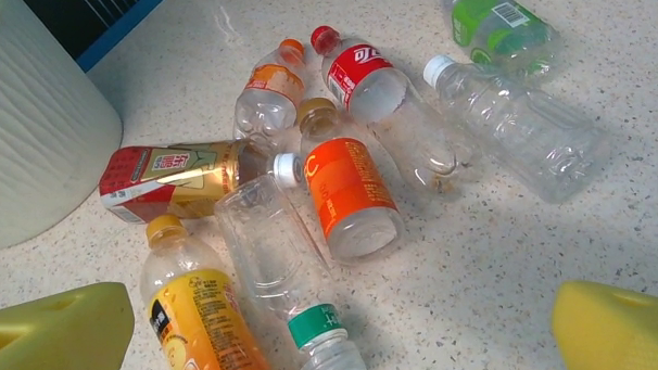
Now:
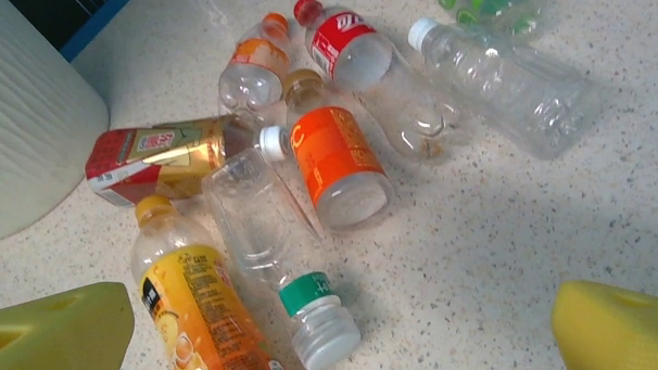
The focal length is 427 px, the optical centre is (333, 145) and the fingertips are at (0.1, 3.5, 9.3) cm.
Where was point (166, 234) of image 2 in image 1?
[177, 256]
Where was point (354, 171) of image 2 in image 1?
[367, 206]
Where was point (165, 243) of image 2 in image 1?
[176, 265]
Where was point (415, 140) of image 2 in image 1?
[426, 176]
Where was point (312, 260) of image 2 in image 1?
[319, 290]
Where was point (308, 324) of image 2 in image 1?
[316, 357]
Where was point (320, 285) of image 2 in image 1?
[329, 318]
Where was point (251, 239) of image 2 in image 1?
[260, 265]
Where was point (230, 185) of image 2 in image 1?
[243, 210]
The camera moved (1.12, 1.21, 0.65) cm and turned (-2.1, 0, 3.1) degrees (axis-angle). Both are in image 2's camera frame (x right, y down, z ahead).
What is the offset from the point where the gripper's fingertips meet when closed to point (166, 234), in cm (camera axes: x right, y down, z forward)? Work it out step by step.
Same point in image 1: (177, 256)
Lens distortion: small
Corrected for the turn = (177, 256) rotated by (2.1, 0, -3.1) degrees = (184, 248)
Shift in x = 184 − 166 = 18 px
Pixels from centre = 184 − 333 = -149 px
Depth = (focal length × move right − pixels from centre × move ahead) / shift = (427 × 1.12 − (-149) × 0.65) / 18 = (478.24 − (-96.85)) / 18 = 575.09 / 18 = 31.9 cm
Right of the camera = (x − centre x) × depth / focal length = (166 − 333) × 31.9 / 427 = -12.5 cm
Down from the camera = (y − centre y) × depth / focal length = (234 − 145) × 31.9 / 427 = 6.6 cm
Offset = (right, down, depth) − fingertips = (-12.5, 6.6, 31.9) − (0.1, 3.5, 9.3) = (-12.6, 3.1, 22.6) cm
Between the fingers? no
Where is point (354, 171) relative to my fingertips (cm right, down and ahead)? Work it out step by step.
Same point in image 1: (367, 206)
Lens distortion: small
Corrected for the turn = (367, 206) rotated by (2.1, 0, -3.1) degrees = (370, 188)
Shift in y = 188 − 171 = 17 px
Pixels from centre = 188 − 145 = 43 px
Depth = (focal length × move down − pixels from centre × move ahead) / shift = (427 × 1.21 − 43 × 0.65) / 17 = (516.67 − 27.95) / 17 = 488.72 / 17 = 28.7 cm
Right of the camera = (x − centre x) × depth / focal length = (354 − 333) × 28.7 / 427 = 1.4 cm
Down from the camera = (y − centre y) × depth / focal length = (171 − 145) × 28.7 / 427 = 1.7 cm
Offset = (right, down, depth) − fingertips = (1.4, 1.7, 28.7) − (0.1, 3.5, 9.3) = (1.3, -1.8, 19.4) cm
Between the fingers? no
